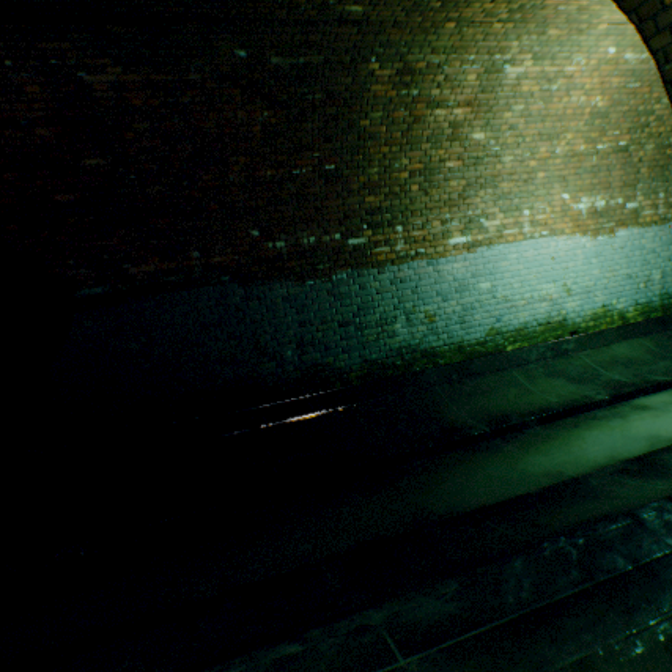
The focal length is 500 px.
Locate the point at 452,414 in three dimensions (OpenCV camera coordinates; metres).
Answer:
(1.55, 1.00, 6.65)

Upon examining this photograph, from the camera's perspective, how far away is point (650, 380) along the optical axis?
6850 millimetres

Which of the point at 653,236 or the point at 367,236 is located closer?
the point at 367,236

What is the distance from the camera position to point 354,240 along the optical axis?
696 cm

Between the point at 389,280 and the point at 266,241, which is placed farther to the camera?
the point at 389,280

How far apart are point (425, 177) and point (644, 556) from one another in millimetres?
5647

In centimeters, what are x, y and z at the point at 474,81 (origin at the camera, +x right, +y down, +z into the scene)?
(182, -337, 631)

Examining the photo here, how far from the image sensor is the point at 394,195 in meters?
6.99

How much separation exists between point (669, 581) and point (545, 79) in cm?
649

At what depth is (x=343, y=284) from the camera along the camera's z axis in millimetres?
6978

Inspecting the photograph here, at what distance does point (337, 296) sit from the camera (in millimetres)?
6967

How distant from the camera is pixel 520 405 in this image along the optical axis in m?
6.67

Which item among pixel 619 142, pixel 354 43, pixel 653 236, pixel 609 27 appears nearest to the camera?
pixel 354 43

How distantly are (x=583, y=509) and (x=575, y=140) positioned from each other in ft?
20.0

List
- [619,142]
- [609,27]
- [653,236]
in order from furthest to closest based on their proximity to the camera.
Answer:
[653,236], [619,142], [609,27]

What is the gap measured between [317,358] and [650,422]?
4.10 metres

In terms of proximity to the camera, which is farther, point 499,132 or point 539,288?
point 539,288

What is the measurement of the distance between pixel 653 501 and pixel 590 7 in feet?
17.3

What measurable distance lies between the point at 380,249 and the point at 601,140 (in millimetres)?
4125

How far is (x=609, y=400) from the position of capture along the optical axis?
6.49m

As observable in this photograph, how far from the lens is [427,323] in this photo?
24.1 ft

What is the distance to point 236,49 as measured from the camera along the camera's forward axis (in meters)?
5.13

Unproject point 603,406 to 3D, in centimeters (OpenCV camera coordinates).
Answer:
(349, 89, 647)
